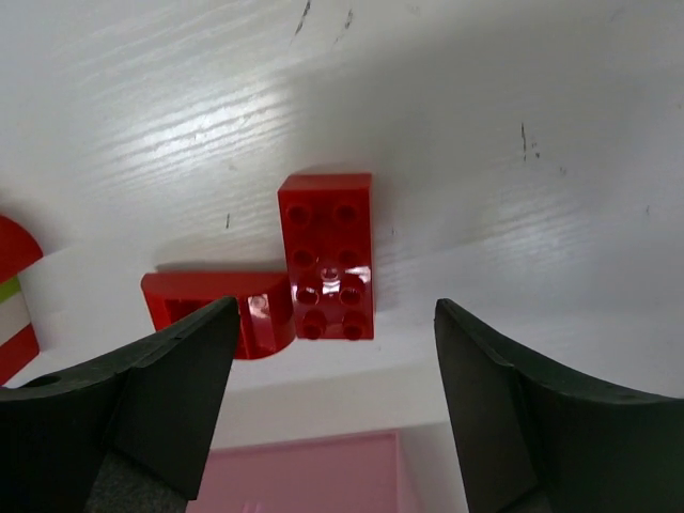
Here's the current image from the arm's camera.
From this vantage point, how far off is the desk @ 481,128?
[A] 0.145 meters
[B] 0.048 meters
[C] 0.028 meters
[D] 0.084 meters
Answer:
[A]
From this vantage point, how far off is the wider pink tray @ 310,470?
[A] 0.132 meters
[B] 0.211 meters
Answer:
[B]
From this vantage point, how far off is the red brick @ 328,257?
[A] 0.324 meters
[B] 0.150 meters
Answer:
[B]
